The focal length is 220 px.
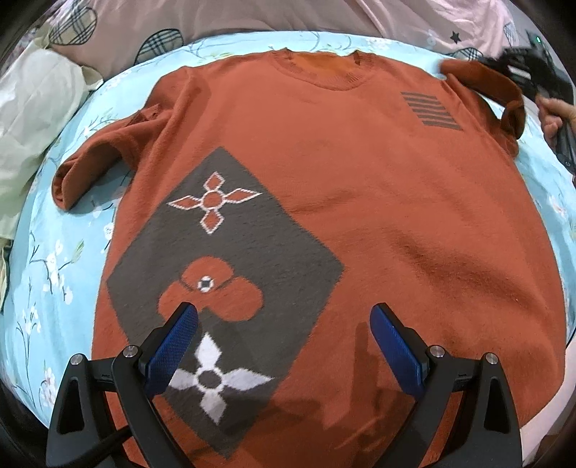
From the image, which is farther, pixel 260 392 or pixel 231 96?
pixel 231 96

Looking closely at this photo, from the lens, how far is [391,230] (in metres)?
0.153

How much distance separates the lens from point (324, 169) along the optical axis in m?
0.182

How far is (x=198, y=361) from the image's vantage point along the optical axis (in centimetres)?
11.7

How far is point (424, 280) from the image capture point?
0.438ft

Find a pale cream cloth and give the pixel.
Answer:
(32, 108)

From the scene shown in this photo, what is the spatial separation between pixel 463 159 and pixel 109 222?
39.1 cm

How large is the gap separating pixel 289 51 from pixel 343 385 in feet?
1.431

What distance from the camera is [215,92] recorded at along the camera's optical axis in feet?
0.775

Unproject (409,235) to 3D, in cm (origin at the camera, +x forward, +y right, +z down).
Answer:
(14.8, 9.5, -0.4)

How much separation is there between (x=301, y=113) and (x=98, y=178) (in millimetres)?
255

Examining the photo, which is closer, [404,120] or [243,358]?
[243,358]

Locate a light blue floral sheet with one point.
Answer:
(53,274)

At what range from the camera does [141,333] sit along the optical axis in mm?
121

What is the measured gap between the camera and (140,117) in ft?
0.636

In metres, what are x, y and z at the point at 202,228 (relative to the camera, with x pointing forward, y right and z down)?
(0.158, -0.060, -0.009)

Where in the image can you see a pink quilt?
(251,18)

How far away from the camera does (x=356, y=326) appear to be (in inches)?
4.96

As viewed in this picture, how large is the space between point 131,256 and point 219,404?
0.413ft

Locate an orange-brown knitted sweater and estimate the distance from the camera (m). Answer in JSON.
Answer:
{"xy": [359, 201], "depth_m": 0.167}

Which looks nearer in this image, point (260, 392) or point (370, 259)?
point (260, 392)
